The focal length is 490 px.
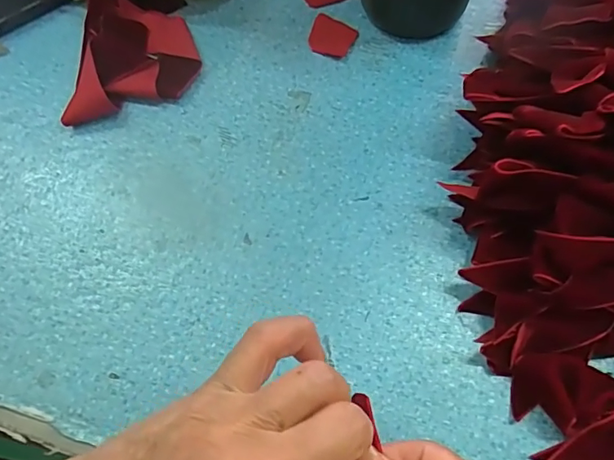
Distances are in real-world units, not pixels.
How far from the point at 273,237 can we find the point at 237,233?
2.3cm

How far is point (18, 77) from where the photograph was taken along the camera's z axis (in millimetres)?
381

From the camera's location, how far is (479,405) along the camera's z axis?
0.27 metres

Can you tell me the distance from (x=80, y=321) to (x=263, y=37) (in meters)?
0.25

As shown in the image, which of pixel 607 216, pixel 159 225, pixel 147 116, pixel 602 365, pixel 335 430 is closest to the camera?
pixel 335 430

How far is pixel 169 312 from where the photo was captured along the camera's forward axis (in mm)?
297

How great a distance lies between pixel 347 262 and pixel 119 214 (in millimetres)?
155

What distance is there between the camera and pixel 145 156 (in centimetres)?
34.5

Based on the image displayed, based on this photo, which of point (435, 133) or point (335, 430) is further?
point (435, 133)

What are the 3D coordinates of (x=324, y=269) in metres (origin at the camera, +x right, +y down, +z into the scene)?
(0.011, 0.024, 0.305)

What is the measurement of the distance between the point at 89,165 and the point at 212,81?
0.11 metres

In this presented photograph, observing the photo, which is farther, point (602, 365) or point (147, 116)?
point (147, 116)

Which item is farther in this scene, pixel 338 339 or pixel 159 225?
pixel 159 225

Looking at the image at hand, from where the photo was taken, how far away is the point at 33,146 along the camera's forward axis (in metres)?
0.35

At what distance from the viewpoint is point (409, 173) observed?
329 mm

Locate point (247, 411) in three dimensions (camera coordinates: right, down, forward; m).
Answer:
(-0.020, 0.061, 0.165)

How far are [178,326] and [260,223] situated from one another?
3.23 inches

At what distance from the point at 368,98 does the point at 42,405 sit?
284 mm

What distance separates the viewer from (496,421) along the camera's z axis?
0.26 meters

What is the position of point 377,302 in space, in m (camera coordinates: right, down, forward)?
(0.042, 0.043, 0.294)

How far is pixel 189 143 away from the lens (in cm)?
34.7

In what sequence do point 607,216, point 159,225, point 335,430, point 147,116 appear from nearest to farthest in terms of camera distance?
point 335,430 → point 607,216 → point 159,225 → point 147,116

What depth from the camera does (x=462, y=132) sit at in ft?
1.11
